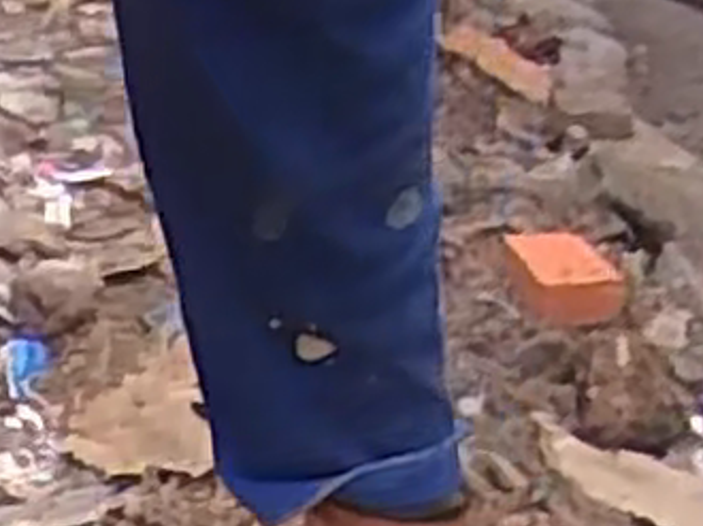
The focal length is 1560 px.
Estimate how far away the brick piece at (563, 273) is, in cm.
156.4
